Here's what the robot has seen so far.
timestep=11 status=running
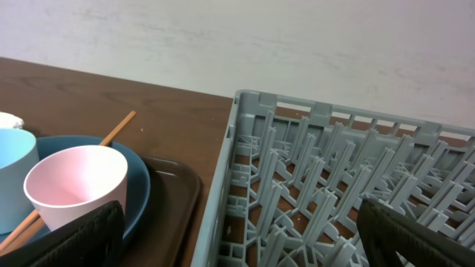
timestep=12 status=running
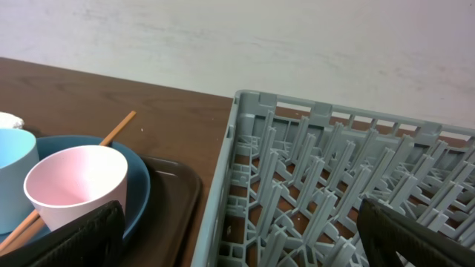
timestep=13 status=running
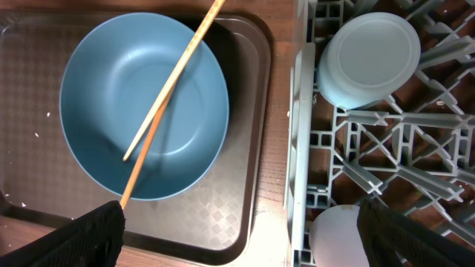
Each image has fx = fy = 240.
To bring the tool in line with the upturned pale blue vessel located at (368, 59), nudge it right.
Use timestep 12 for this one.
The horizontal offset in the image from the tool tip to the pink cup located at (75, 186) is 16.0 cm left.
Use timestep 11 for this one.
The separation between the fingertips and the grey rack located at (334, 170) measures 28.3 cm.
